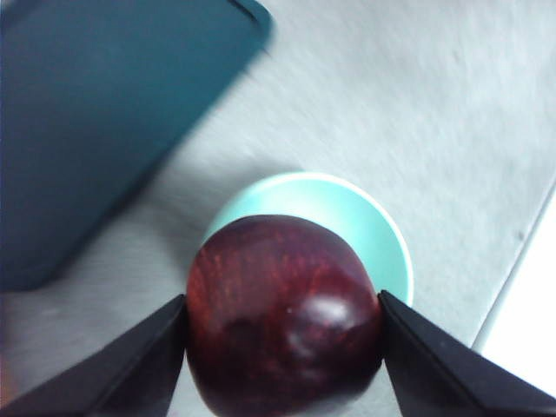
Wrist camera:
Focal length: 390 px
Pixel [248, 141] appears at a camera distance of 0.291m.
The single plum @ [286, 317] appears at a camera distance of 0.102m.
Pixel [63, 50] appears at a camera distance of 0.282m.
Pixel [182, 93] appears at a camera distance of 0.288m.
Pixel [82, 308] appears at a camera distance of 0.247m.
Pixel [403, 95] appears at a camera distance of 0.323m.
